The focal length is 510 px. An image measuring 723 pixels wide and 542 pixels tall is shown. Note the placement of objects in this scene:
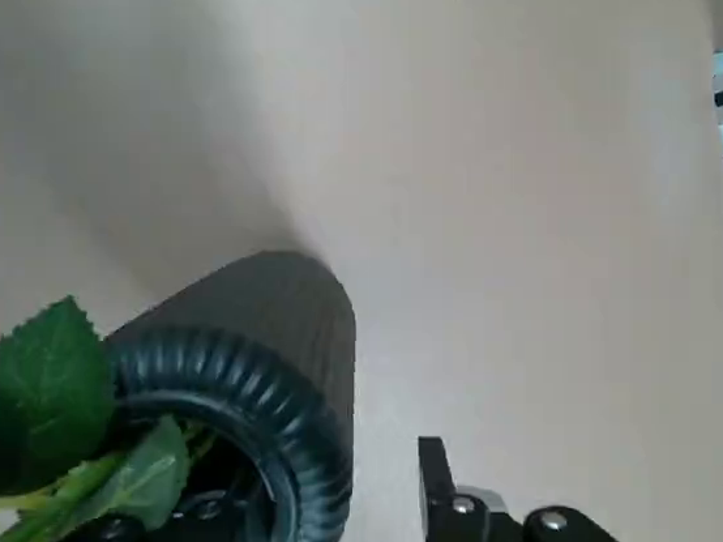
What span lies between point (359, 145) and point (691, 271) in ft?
0.915

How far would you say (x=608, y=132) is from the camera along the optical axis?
0.362 meters

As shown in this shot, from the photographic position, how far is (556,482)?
1.248 feet

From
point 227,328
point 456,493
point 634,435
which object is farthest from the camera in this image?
point 634,435

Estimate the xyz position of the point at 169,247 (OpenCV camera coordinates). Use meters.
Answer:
(-0.118, -0.014, 0.314)

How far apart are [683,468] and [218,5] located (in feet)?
1.597

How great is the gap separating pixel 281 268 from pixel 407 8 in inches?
7.44

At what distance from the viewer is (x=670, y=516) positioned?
0.404m

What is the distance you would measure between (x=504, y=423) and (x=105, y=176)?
31.4 centimetres

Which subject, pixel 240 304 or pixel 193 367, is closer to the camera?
pixel 193 367

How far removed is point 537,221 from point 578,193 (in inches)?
1.52

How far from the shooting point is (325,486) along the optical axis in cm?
12.8

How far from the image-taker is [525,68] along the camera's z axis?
1.138ft

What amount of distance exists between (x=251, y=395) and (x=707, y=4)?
1.442 feet

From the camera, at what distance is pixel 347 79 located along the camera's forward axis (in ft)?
1.069

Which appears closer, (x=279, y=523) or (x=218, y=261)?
(x=279, y=523)

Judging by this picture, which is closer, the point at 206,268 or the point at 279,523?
the point at 279,523

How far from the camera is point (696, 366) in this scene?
0.395m

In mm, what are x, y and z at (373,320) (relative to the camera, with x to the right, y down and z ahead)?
(9, 34, 342)

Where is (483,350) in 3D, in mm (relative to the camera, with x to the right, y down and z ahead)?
(88, 57, 359)

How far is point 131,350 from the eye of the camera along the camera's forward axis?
125 millimetres

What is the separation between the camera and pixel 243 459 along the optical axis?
127mm

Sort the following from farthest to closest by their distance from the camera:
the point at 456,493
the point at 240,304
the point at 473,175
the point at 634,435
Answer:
1. the point at 634,435
2. the point at 473,175
3. the point at 240,304
4. the point at 456,493
